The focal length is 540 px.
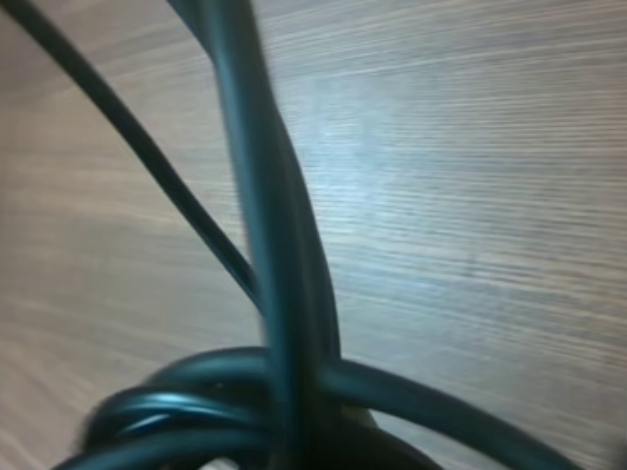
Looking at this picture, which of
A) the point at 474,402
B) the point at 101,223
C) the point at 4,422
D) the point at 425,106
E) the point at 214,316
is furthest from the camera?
the point at 4,422

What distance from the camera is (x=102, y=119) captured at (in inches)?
17.17

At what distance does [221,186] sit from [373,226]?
0.116 meters

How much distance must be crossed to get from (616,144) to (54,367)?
417 mm

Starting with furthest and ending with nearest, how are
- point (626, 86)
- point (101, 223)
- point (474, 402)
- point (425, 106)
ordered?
1. point (101, 223)
2. point (425, 106)
3. point (474, 402)
4. point (626, 86)

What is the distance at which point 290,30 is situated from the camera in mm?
329

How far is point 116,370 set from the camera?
15.26 inches

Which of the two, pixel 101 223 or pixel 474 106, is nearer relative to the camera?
pixel 474 106

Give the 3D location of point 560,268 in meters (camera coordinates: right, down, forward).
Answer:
(0.104, 0.014, 0.225)

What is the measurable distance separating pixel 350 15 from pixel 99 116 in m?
0.239

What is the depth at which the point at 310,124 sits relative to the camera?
312 mm

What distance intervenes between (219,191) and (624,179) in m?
0.228

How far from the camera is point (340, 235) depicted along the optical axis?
0.954ft

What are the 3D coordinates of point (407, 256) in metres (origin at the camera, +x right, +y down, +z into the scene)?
(0.046, 0.011, 0.267)

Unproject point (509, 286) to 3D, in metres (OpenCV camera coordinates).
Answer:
(0.086, 0.023, 0.236)

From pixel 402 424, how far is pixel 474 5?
205 mm

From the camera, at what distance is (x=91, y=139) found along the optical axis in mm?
442

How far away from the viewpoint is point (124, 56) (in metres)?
0.430

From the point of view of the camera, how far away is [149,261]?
1.245 feet

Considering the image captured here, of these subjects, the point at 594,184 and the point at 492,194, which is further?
the point at 492,194

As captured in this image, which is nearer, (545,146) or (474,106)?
(545,146)

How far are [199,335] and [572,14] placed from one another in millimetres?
269

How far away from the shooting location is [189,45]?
38.3 centimetres
